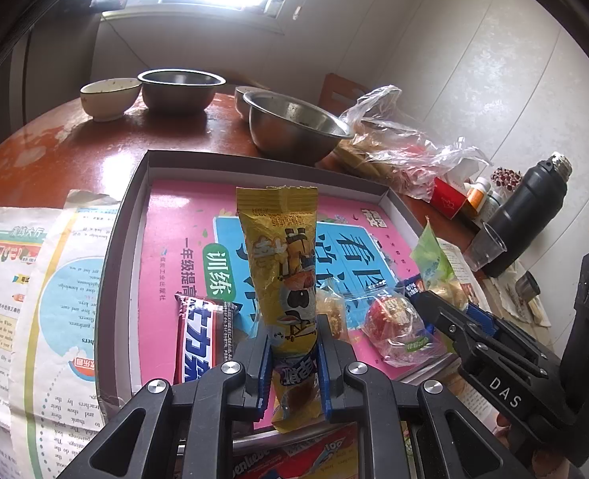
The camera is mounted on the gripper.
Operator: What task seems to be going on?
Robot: moving packaged snacks into or out of a box
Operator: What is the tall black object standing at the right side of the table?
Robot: a black bottle or flask
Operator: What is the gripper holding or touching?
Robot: a tall yellow snack packet
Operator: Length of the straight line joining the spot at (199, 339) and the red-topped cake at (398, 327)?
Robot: 12.3 cm
